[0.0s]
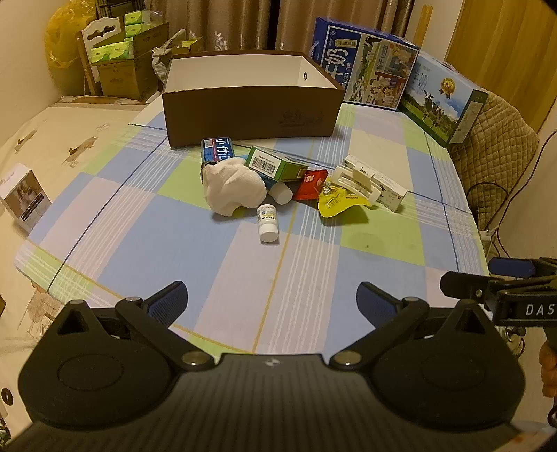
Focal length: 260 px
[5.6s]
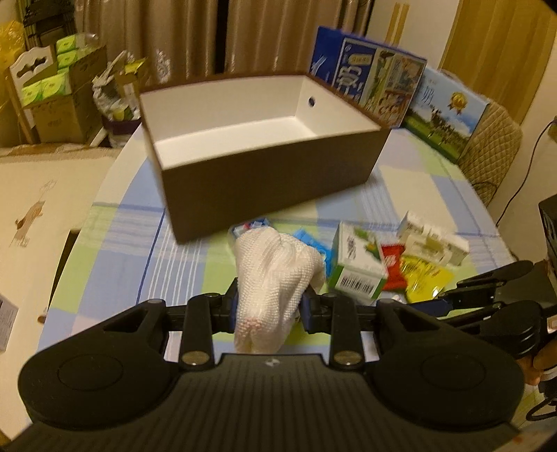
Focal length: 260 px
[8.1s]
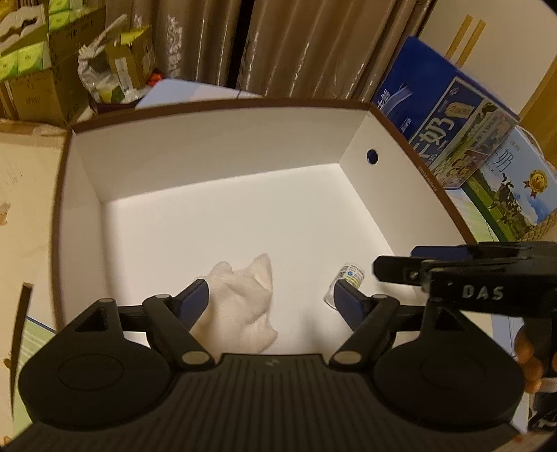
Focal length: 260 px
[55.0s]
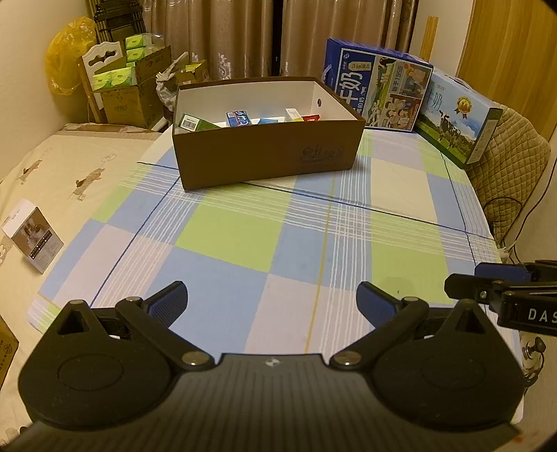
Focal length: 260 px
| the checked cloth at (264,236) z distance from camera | 0.391 meters |
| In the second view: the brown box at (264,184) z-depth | 0.305 meters |
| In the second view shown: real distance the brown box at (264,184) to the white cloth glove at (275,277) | 0.198 meters |
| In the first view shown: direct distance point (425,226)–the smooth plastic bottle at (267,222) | 0.287 meters |
